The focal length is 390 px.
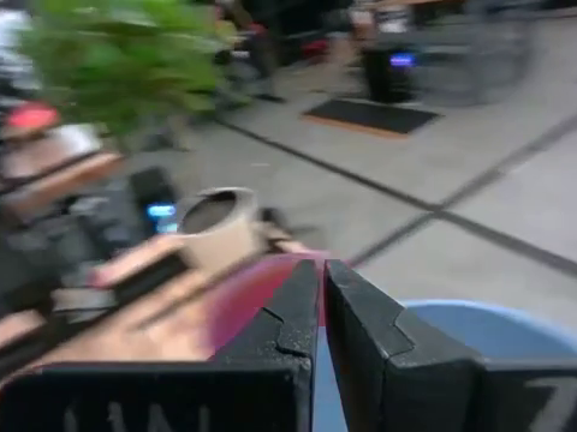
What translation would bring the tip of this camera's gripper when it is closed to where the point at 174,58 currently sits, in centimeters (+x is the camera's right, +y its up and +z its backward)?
(-15.2, 21.6, -37.8)

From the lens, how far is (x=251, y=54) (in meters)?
5.06

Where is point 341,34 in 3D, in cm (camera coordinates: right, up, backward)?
(71.4, 242.2, -519.2)

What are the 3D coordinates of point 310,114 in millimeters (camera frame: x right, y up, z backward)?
(237, 1070, -4133)

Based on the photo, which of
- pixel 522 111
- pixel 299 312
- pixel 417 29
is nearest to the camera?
pixel 299 312

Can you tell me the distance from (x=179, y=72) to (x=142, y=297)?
1.351 feet

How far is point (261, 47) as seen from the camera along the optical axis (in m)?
5.04

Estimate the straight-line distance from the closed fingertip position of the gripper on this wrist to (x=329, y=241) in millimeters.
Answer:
2065

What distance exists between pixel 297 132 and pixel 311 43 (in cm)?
203.7

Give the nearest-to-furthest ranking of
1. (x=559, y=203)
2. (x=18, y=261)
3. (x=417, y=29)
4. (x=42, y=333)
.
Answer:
(x=18, y=261) → (x=42, y=333) → (x=559, y=203) → (x=417, y=29)

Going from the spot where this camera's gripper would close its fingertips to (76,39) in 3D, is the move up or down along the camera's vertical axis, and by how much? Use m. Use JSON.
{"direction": "up", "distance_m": 0.220}

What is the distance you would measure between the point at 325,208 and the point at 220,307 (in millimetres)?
2189

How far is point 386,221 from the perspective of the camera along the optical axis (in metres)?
2.18

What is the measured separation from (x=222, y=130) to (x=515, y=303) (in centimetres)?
377.5

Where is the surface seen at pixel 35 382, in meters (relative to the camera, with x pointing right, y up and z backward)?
(-0.022, -0.015, -0.034)

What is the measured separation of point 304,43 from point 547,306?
4.61m

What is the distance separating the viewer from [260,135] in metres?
4.08

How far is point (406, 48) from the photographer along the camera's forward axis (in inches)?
138.41

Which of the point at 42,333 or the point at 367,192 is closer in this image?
the point at 42,333

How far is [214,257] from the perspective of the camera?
0.58m

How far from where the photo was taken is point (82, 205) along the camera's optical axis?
211.4cm

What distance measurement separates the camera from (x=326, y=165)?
301.1 cm

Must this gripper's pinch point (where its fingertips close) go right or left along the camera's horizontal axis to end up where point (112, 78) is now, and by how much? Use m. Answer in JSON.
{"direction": "left", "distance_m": 0.221}

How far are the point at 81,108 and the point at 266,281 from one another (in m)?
0.33

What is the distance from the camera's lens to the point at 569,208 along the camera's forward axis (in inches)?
72.60

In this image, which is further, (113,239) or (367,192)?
(367,192)

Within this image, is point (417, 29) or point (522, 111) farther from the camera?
point (417, 29)
